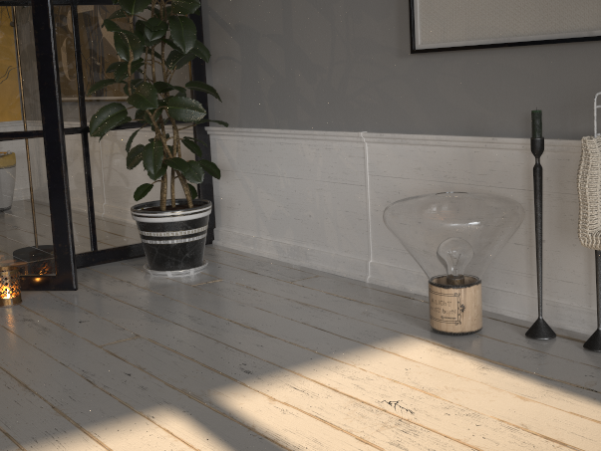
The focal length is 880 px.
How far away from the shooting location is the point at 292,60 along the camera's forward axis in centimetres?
376

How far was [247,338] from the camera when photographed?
2.87 m

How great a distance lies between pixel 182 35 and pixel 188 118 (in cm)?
34

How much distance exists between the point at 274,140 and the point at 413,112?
2.91ft

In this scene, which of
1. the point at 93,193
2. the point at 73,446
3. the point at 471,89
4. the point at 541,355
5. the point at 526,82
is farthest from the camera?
the point at 93,193

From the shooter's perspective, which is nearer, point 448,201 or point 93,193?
point 448,201

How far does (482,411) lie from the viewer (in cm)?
221

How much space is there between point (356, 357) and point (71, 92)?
2.02 m

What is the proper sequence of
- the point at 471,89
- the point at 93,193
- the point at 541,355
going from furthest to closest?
the point at 93,193 > the point at 471,89 > the point at 541,355

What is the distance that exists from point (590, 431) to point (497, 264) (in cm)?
101

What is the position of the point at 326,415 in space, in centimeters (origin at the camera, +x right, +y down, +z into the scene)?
(6, 47, 222)

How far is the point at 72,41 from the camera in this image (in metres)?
3.90

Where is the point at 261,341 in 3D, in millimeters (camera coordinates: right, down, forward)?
(-125, 372, 2834)

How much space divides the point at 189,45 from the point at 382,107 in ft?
2.65

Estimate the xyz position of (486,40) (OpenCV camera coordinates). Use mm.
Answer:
(603, -602, 2883)

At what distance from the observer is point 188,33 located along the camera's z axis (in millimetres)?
3490

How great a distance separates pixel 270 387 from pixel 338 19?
5.44ft

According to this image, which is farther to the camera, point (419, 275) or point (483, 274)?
point (419, 275)

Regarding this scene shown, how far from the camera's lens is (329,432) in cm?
212

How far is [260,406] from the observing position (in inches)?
90.3

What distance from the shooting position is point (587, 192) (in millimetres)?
2327

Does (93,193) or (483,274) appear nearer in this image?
(483,274)

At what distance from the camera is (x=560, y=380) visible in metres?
2.39
